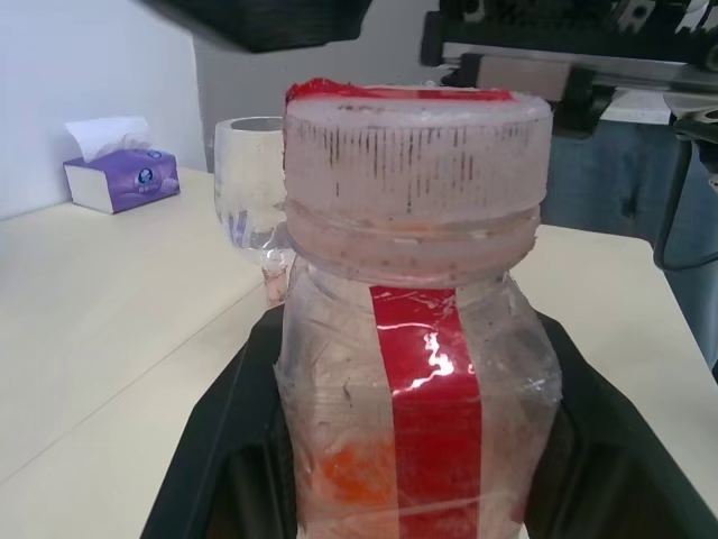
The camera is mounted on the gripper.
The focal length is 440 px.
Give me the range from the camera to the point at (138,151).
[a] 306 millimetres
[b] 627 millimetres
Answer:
b
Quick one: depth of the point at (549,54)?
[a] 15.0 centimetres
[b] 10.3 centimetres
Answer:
b
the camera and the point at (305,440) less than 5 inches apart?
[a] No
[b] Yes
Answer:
b
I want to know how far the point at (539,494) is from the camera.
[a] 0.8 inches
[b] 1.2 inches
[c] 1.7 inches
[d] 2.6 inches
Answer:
d
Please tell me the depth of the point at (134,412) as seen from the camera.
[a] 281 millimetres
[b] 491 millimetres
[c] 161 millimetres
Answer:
a
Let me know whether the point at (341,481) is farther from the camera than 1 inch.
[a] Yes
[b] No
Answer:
a
